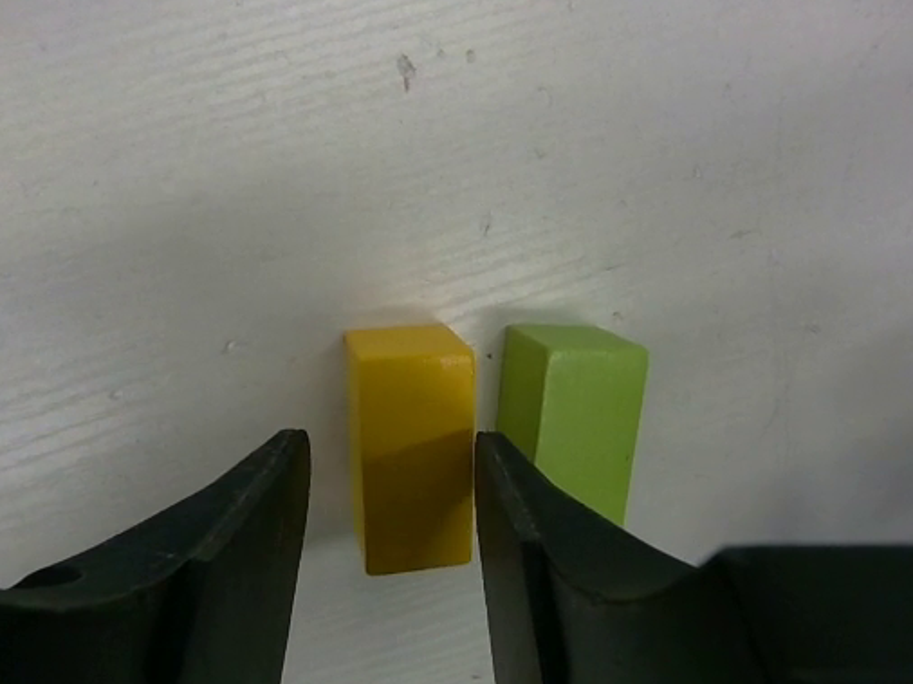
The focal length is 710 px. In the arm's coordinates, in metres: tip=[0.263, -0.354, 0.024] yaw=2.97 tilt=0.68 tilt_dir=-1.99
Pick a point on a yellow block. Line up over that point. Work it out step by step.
Yellow block: at (412, 450)
Going straight down, the gripper lands at: (384, 480)
Gap right in the image ≈ 0.004 m
Gap up in the image ≈ 0.010 m
Image right, in the arm's axes = (cos(yaw), sin(yaw)) = (cos(2.97), sin(2.97)) = (-0.985, 0.171)
Image up, in the arm's axes = (-sin(yaw), cos(yaw)) = (-0.171, -0.985)
Move = gap right × image right + gap up × image up = 0.004 × (-0.985, 0.171) + 0.010 × (-0.171, -0.985) = (-0.006, -0.009) m
Goal = tip + move = (0.263, -0.354) + (-0.006, -0.009) = (0.257, -0.363) m
Length of the move = √((-0.006)² + (-0.009)²) = 0.011 m
Lined up to begin with (within 0.02 m)? 0.011 < 0.02, so yes
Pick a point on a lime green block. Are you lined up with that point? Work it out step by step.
Lime green block: at (572, 419)
Going straight down, the gripper lands at: (384, 480)
Gap right in the image ≈ 0.042 m
Gap up in the image ≈ 0.012 m
Image right, in the arm's axes = (cos(yaw), sin(yaw)) = (cos(2.97), sin(2.97)) = (-0.985, 0.171)
Image up, in the arm's axes = (-sin(yaw), cos(yaw)) = (-0.171, -0.985)
Move = gap right × image right + gap up × image up = 0.042 × (-0.985, 0.171) + 0.012 × (-0.171, -0.985) = (-0.043, -0.005) m
Goal = tip + move = (0.263, -0.354) + (-0.043, -0.005) = (0.220, -0.359) m
Length of the move = √((-0.043)² + (-0.005)²) = 0.043 m
Lined up (within 0.02 m)? 0.043 ≥ 0.02, so no
